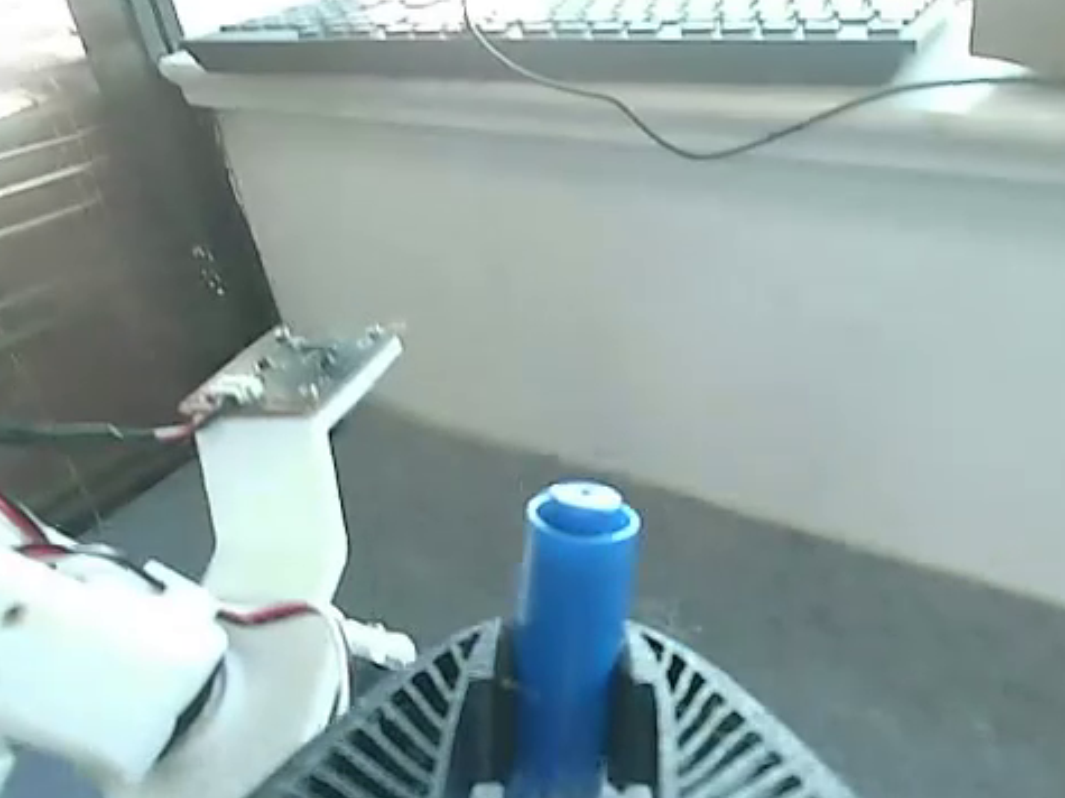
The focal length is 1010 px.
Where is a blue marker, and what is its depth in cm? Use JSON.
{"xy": [581, 527], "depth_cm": 11.9}
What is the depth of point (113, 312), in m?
0.737
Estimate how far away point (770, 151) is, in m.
0.475
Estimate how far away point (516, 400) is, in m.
0.721
